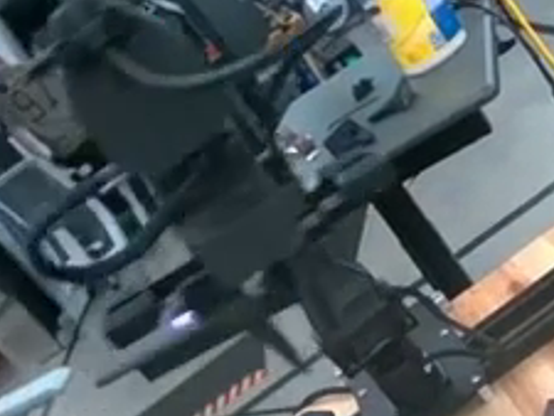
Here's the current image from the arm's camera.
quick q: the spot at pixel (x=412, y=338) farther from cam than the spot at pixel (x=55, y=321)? no
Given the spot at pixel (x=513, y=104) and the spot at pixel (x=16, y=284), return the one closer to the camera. The spot at pixel (x=513, y=104) is nearer the lens.
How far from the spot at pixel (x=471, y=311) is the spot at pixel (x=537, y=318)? Straight line: 12 centimetres.
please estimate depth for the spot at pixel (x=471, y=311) It's about 84 centimetres away.
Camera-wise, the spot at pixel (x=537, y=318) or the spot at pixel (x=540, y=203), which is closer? The spot at pixel (x=537, y=318) is closest.
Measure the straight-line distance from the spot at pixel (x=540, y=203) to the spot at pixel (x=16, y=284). It's about 374 centimetres.
